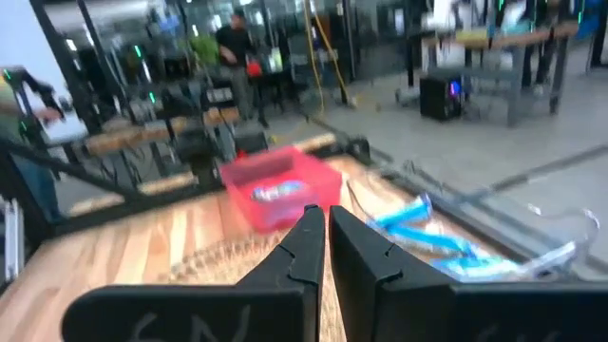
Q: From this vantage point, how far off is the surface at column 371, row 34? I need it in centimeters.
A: 486.0 centimeters
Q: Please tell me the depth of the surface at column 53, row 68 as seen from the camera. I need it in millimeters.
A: 1659 millimeters
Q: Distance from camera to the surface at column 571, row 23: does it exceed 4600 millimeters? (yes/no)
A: no
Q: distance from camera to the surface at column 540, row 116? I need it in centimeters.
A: 317.0 centimeters
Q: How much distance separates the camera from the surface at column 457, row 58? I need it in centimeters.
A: 359.7 centimeters
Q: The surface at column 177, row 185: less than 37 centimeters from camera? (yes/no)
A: no
